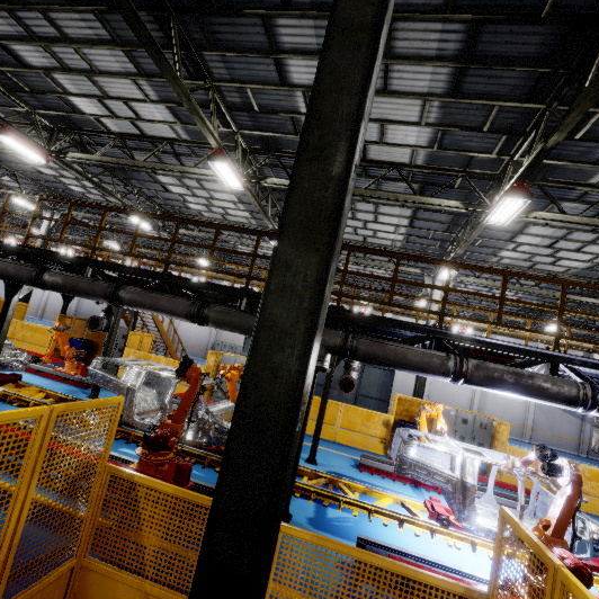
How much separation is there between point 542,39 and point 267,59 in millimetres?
5195

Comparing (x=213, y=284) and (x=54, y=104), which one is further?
(x=54, y=104)

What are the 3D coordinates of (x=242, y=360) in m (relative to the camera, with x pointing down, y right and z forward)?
(2.83, -2.62, 16.51)

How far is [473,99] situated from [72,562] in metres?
10.0

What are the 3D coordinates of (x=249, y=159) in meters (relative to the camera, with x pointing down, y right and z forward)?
(-4.72, -1.70, 12.18)

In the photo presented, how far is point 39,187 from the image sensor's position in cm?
2186

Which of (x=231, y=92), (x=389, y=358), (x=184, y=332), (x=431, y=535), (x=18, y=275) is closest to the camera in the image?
(x=389, y=358)

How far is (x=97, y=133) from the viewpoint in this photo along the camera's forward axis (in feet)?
42.1

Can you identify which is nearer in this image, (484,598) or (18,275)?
(484,598)

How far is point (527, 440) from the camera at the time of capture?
28565mm

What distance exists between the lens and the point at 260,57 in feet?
26.0

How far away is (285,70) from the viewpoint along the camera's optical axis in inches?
320

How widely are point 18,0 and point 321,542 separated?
11.7 m

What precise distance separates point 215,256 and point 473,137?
21.9 meters

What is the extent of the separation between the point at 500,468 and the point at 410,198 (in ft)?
33.8

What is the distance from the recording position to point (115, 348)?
17702mm

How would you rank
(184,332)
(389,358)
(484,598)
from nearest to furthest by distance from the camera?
(484,598)
(389,358)
(184,332)

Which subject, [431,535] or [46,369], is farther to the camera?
[46,369]

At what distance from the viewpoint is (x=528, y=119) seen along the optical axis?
7973 mm

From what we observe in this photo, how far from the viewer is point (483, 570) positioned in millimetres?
6657

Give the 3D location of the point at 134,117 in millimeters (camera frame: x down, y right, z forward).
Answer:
(-5808, -5284, 11528)

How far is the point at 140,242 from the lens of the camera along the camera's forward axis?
2949 cm

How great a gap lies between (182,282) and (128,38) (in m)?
5.70
